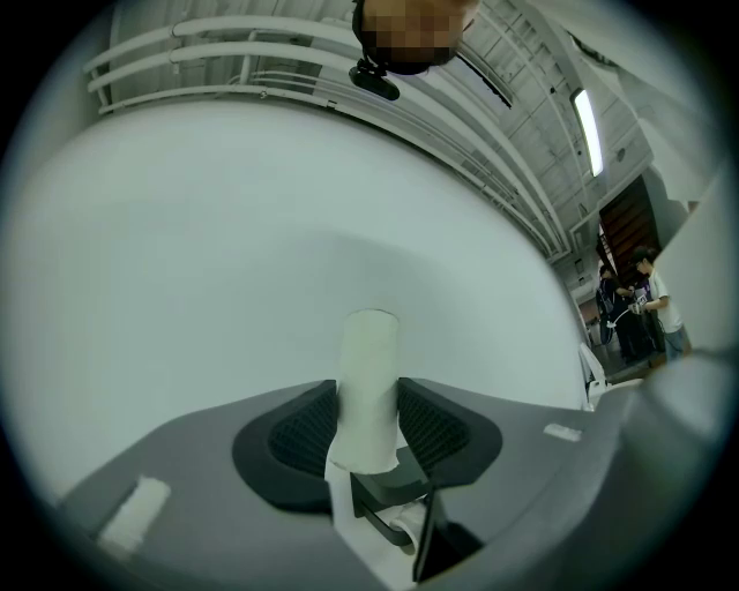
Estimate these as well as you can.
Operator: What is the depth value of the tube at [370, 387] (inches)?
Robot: ~4.4 inches
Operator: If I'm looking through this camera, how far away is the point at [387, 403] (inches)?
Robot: ~4.3 inches
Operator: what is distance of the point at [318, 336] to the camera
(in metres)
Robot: ~0.204 metres
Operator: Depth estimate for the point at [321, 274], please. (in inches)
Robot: ~9.5 inches
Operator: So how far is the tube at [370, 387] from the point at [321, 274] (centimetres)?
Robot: ~17.4 centimetres
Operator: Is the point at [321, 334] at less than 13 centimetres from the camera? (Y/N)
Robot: N
